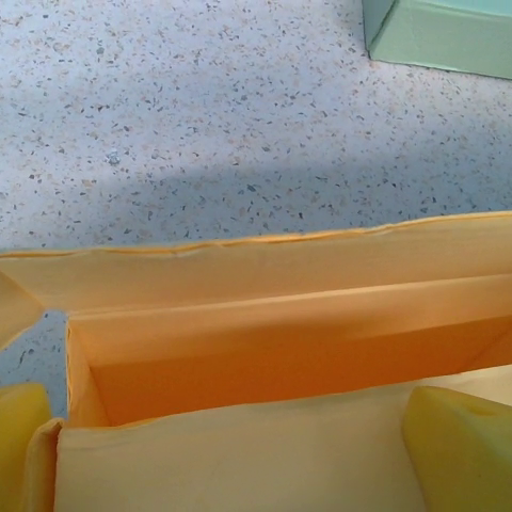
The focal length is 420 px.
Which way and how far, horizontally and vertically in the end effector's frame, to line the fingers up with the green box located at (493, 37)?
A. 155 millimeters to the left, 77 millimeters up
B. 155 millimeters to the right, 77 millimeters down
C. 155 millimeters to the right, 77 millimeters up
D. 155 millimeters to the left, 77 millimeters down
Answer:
C
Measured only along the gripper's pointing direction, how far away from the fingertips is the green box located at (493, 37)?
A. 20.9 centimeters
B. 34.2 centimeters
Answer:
A
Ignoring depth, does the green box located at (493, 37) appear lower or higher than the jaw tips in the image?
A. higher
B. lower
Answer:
A
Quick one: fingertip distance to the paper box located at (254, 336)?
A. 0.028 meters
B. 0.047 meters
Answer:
A
